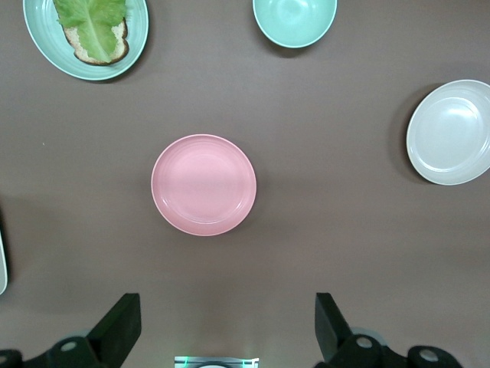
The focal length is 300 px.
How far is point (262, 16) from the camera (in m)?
0.498
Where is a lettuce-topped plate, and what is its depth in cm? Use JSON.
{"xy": [47, 34], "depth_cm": 50.0}
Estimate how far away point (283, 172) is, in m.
0.583
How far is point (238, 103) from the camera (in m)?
0.551
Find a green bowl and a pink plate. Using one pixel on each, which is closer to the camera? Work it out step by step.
Green bowl: pixel (293, 23), depth: about 51.3 cm
Pink plate: pixel (203, 176), depth: about 57.8 cm
Comparison: 51.3 < 57.8
Answer: green bowl
